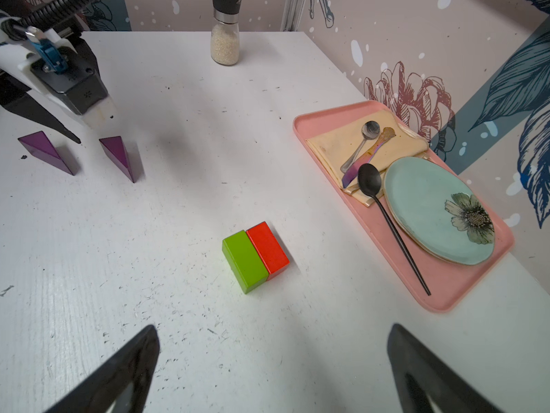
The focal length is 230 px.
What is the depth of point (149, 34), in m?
0.518
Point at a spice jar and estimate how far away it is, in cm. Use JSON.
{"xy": [224, 46], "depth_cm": 48.8}
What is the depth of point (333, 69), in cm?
61.9
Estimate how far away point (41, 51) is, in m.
0.161
